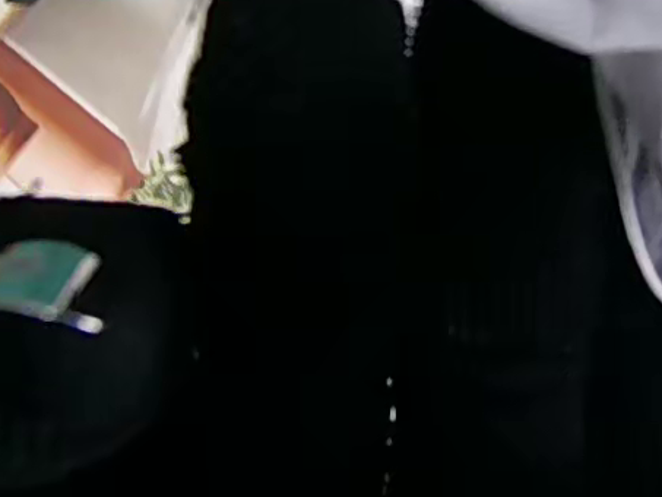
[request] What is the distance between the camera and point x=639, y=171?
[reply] 91 millimeters
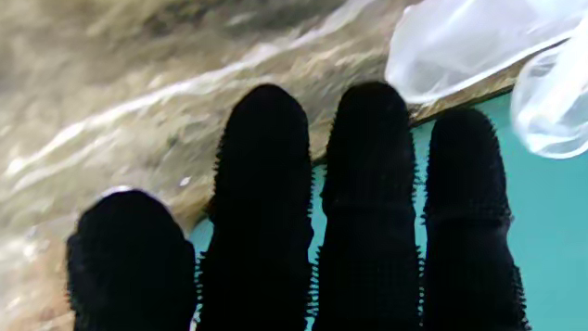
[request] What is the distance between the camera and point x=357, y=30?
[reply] 138 millimeters
